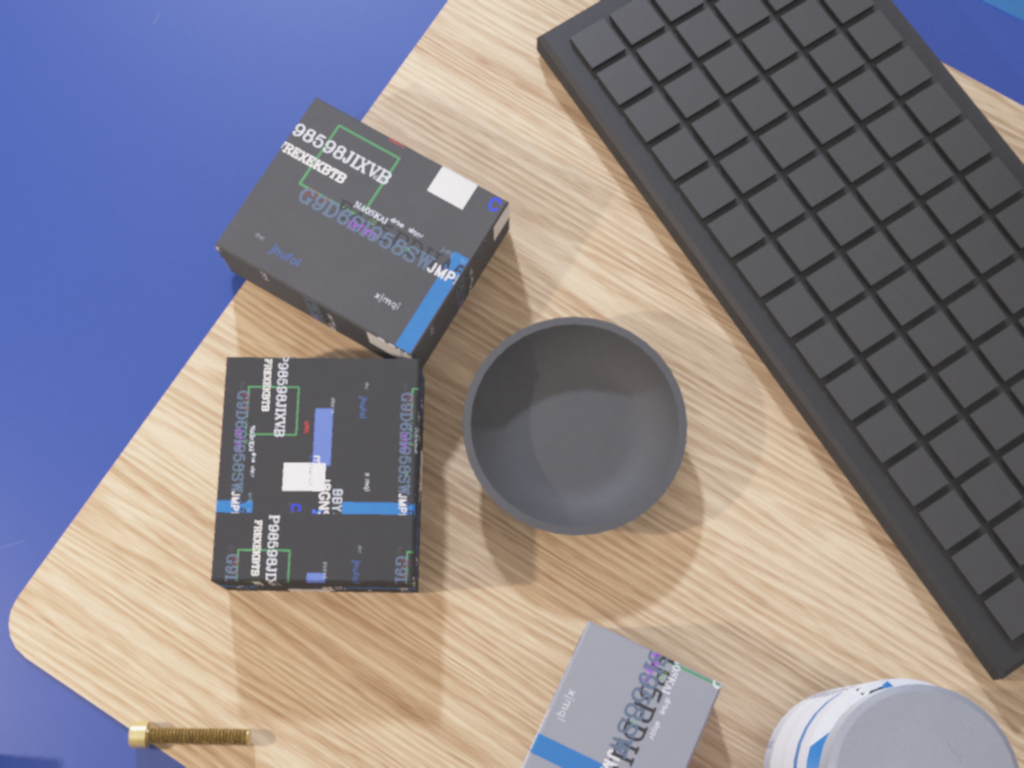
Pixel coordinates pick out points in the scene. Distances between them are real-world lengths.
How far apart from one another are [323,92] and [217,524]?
0.188m

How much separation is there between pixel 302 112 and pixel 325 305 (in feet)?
0.325

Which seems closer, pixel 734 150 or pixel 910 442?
pixel 910 442

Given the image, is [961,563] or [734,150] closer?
[961,563]

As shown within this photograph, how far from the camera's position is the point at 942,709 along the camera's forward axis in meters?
0.395

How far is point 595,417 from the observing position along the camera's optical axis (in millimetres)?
513

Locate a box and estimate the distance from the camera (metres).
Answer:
(320,475), 0.480 metres

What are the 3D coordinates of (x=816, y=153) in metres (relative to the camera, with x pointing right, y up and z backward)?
(0.119, 0.090, -0.530)

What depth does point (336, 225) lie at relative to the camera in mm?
507

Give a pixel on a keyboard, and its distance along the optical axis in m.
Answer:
[844, 253], 0.520 m

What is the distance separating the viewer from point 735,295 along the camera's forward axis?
51.5cm

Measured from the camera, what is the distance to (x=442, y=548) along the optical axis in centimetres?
50.4

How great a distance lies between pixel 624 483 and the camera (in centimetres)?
50.5

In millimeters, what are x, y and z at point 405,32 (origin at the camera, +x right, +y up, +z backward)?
(-44, 146, -562)

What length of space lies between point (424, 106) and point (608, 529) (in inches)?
7.50

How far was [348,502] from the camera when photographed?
47.7 centimetres

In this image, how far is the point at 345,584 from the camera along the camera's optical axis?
1.561 ft

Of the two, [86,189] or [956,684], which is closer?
[956,684]

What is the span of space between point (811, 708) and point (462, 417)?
6.55 inches
